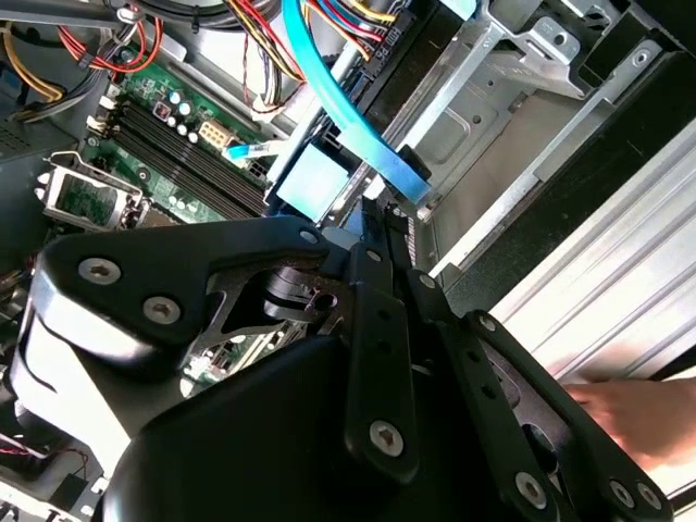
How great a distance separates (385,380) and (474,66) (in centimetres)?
12.7

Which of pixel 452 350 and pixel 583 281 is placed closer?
pixel 452 350

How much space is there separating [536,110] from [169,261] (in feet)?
0.76

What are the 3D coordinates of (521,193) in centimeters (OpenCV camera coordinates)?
(6.5, -2.4, 15.8)

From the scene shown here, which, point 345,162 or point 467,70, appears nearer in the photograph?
point 467,70

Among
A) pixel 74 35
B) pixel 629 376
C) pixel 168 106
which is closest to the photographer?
pixel 74 35

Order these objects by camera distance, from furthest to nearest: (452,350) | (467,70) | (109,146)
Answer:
(109,146)
(467,70)
(452,350)

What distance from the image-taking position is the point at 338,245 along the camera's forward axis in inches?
5.07

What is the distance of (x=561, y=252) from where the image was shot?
1.131 feet

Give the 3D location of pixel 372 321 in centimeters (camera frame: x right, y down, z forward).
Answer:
(0.5, 1.3, 8.9)

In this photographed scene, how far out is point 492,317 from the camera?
125 mm

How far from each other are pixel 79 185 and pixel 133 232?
331 millimetres

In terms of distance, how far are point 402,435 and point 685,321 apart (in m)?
0.40

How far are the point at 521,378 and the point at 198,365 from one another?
375 mm

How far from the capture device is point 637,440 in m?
0.35

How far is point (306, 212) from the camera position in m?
0.18

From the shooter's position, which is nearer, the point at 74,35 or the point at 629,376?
the point at 74,35

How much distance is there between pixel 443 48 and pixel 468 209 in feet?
0.41

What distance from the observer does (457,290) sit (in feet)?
0.56

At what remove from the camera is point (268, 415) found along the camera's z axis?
6.7cm

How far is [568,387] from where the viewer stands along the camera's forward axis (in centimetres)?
38.2

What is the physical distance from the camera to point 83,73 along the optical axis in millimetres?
322

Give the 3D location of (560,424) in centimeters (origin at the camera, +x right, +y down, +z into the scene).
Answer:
(4.8, 3.7, 9.6)
